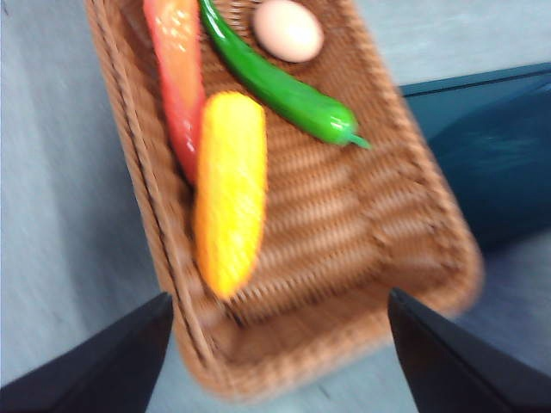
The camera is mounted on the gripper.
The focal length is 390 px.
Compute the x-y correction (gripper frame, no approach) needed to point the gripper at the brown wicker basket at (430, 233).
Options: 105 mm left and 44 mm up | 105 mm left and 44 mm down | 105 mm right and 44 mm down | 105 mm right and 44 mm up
105 mm right and 44 mm down
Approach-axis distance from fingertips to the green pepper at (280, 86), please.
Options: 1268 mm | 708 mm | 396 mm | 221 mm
221 mm
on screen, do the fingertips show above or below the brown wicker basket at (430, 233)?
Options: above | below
below
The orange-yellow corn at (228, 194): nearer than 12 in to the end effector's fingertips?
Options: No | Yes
Yes
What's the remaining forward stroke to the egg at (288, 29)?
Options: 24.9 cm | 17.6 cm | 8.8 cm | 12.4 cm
24.9 cm
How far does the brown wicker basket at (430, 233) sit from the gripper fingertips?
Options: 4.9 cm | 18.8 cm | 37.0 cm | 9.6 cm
18.8 cm
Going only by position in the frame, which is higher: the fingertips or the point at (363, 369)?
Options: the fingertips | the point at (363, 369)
the fingertips
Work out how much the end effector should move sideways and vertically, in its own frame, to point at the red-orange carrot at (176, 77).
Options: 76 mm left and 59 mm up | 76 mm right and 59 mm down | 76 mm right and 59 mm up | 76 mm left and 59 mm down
76 mm left and 59 mm up
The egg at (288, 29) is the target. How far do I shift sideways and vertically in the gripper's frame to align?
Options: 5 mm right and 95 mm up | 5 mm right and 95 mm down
5 mm right and 95 mm up
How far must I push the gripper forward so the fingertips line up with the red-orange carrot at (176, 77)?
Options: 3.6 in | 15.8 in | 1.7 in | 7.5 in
7.5 in
